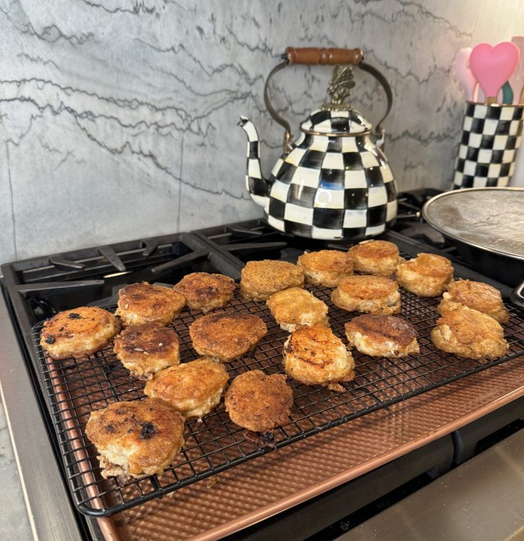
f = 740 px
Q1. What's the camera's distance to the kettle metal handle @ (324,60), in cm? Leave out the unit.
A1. 107.9

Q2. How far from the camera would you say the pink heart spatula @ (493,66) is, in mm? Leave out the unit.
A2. 1158

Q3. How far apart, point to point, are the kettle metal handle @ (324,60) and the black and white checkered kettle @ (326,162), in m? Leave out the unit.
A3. 0.176

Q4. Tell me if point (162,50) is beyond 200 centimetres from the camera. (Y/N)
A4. N.

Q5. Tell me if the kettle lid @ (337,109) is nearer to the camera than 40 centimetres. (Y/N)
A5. N.

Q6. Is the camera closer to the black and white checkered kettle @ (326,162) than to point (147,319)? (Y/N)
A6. N.

